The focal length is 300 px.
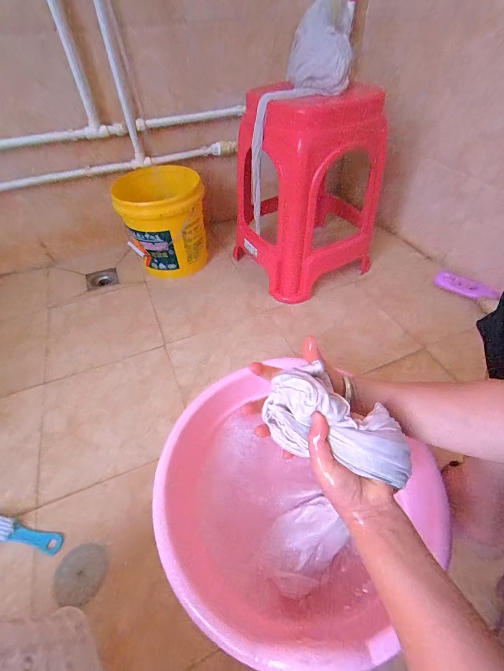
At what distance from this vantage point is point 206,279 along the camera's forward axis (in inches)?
40.07

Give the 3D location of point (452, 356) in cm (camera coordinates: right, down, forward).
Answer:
(50.2, 5.3, 75.7)

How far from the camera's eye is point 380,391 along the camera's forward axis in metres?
0.366

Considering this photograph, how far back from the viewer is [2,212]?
0.947m

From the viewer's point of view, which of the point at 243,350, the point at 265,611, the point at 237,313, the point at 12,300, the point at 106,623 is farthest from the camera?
the point at 12,300

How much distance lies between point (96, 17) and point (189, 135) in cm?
34.8

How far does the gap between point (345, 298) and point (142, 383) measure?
2.065ft

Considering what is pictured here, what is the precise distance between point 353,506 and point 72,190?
1.164 m

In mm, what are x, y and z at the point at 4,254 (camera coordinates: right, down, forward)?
(-816, -269, 1001)

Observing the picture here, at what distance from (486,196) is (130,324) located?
108.7cm

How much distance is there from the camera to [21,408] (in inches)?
27.78

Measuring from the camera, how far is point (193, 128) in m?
1.007

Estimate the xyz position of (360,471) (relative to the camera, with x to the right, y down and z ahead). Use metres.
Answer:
(0.103, 0.129, 0.288)

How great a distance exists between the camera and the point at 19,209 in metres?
0.963

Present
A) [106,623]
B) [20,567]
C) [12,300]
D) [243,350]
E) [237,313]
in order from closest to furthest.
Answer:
[106,623]
[20,567]
[243,350]
[237,313]
[12,300]

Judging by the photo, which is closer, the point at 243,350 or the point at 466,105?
the point at 243,350

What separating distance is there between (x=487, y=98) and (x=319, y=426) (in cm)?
121.1

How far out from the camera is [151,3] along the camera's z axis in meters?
0.824

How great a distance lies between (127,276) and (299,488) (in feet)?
2.872

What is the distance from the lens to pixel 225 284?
0.999 meters

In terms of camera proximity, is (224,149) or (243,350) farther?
(224,149)

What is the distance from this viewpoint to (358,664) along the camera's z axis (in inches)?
11.83

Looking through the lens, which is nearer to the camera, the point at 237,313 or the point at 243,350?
the point at 243,350
